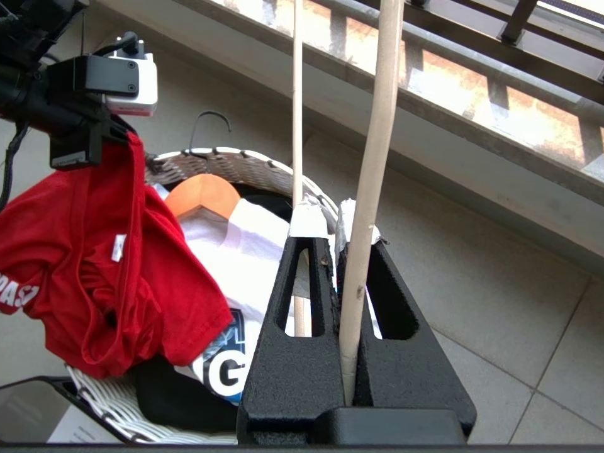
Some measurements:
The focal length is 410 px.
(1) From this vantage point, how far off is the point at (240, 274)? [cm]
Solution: 46 centimeters
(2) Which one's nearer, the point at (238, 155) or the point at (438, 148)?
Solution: The point at (238, 155)
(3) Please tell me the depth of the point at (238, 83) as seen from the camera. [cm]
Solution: 90 centimeters
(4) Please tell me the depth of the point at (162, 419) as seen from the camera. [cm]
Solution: 45 centimeters
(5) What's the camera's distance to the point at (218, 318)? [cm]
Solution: 43 centimeters
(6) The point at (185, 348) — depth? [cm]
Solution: 42 centimeters
